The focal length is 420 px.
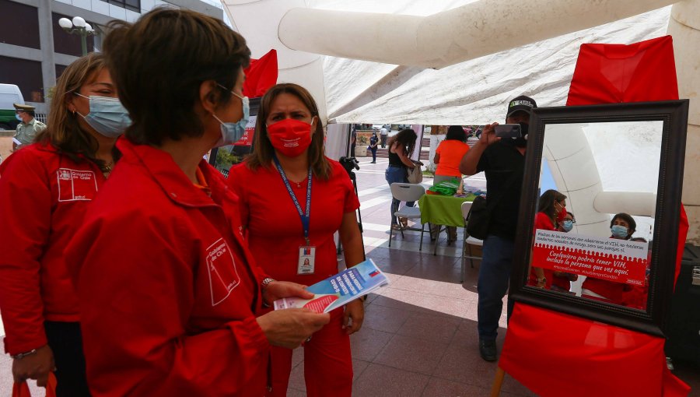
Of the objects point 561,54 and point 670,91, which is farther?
point 561,54

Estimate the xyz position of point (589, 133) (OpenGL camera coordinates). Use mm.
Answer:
(1137, 309, -2014)

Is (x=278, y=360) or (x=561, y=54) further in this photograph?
(x=561, y=54)

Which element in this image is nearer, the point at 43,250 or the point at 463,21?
the point at 43,250

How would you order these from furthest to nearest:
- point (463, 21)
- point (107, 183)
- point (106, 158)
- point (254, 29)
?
point (254, 29) > point (463, 21) > point (106, 158) > point (107, 183)

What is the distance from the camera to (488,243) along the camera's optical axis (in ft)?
10.1

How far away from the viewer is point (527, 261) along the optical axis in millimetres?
2066

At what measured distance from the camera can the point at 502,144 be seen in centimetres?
292

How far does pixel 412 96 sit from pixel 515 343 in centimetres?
256

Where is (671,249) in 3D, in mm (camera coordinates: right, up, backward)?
(1309, -207, -1725)

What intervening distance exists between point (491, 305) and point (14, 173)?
2.85 meters

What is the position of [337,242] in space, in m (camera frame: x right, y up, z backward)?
(-0.17, -0.60, -5.81)

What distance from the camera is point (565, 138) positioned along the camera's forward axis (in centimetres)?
205

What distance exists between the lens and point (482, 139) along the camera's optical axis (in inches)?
110

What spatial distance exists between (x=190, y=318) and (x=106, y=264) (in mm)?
247

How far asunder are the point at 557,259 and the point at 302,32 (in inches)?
107

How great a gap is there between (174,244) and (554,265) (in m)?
1.79

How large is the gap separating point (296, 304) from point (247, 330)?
0.37 metres

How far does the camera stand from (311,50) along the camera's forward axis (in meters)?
3.70

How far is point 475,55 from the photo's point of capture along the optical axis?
9.59 ft

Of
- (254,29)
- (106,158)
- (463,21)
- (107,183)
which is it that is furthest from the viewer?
(254,29)

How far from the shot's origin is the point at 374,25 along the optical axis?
317 centimetres

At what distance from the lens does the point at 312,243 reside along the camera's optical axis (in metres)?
1.87
